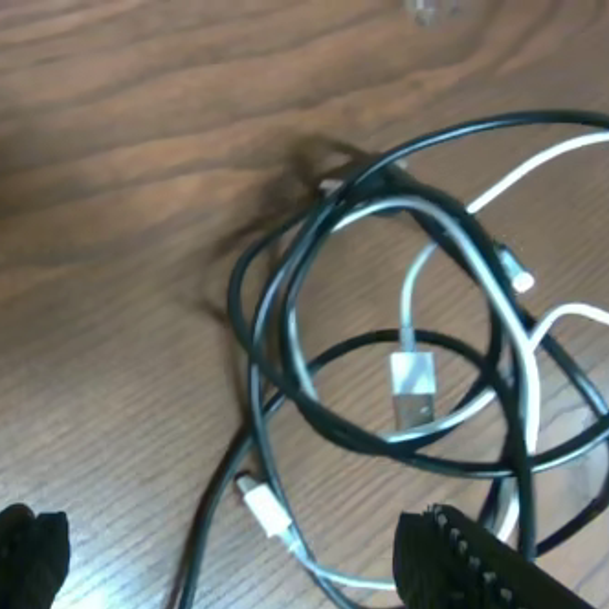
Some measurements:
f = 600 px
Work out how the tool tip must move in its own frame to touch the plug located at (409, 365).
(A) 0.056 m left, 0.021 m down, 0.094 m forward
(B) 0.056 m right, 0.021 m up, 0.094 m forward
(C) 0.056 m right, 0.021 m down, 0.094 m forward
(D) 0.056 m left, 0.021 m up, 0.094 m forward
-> C
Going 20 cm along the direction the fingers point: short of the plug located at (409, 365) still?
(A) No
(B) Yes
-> A
